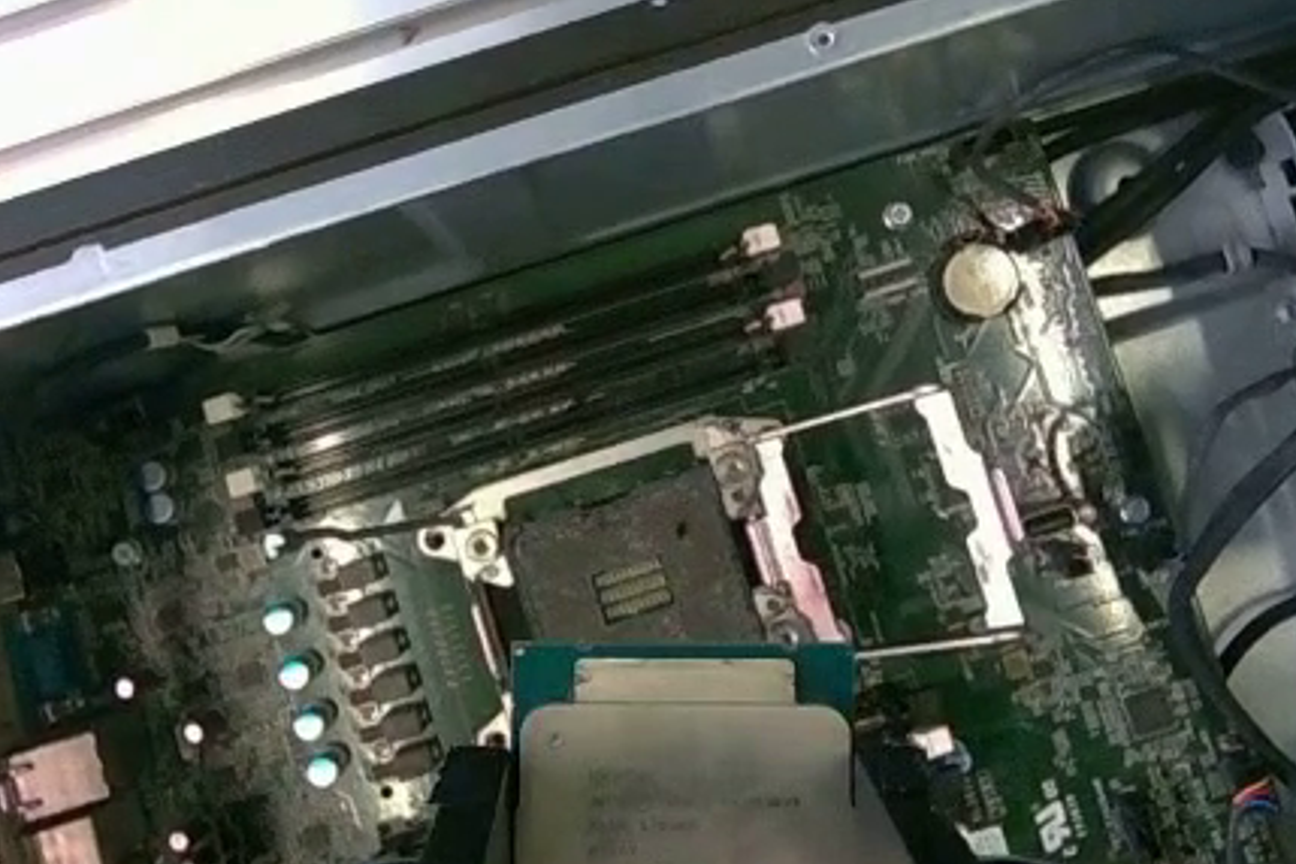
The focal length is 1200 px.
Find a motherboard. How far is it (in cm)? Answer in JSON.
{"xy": [264, 693], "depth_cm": 32.1}
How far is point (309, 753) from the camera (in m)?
0.319
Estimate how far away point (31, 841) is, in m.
0.292
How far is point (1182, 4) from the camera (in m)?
0.258
